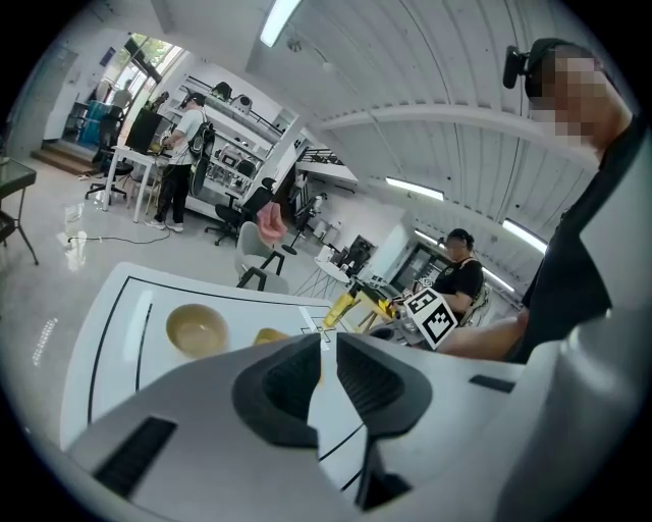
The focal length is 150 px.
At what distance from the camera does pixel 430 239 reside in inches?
163.94

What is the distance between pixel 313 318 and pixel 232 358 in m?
0.518

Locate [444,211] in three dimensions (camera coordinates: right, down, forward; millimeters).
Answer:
(2720, -1092, 2981)

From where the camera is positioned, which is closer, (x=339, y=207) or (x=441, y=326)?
(x=441, y=326)

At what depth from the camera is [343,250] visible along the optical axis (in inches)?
187.69

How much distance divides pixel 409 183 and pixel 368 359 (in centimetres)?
302.7

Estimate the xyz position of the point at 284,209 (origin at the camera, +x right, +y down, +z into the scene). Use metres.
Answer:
(-1.460, -1.692, 5.061)

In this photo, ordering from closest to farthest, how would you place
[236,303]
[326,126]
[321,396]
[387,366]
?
[387,366] < [321,396] < [236,303] < [326,126]

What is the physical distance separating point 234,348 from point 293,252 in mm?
3330

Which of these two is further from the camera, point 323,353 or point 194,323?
point 323,353

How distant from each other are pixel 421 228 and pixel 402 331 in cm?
518.9

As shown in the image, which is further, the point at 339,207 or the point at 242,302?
the point at 339,207

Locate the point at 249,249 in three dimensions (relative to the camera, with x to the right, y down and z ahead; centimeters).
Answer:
(-59.8, -7.2, 110.4)

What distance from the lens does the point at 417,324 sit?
212mm

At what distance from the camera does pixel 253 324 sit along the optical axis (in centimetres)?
36.7

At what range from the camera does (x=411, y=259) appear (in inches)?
186.36

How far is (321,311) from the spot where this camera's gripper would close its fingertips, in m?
0.542

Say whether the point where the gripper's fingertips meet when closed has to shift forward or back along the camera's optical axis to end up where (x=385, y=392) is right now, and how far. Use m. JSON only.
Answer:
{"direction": "back", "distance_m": 0.054}

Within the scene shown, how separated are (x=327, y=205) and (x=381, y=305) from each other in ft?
14.706

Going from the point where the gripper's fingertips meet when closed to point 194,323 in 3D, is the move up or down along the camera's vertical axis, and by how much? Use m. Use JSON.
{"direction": "down", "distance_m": 0.082}

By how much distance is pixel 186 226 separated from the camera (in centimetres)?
176.8

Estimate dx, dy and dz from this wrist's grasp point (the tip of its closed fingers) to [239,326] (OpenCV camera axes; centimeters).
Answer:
(-22.5, 11.6, 22.4)

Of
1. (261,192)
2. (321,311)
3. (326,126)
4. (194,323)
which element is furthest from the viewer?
(326,126)

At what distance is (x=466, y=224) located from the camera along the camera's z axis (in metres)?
2.795

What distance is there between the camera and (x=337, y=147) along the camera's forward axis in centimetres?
319.6

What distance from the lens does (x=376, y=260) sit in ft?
14.946

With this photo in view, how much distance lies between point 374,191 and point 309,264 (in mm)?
3052
